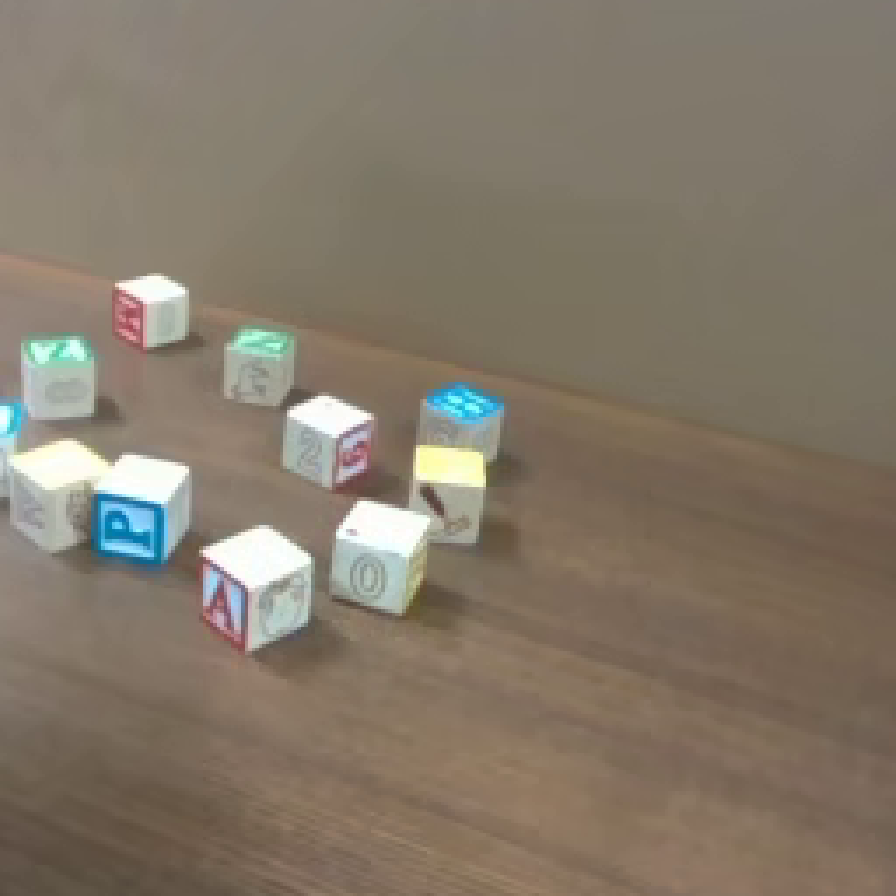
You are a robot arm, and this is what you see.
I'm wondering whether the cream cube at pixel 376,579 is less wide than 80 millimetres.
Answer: yes
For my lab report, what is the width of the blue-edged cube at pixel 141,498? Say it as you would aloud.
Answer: thirty-five millimetres
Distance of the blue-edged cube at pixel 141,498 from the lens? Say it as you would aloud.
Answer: four hundred thirty-four millimetres
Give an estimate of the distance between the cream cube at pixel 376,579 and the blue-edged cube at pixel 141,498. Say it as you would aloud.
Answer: ninety-five millimetres
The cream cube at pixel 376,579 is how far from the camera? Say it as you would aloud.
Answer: four hundred twenty-eight millimetres
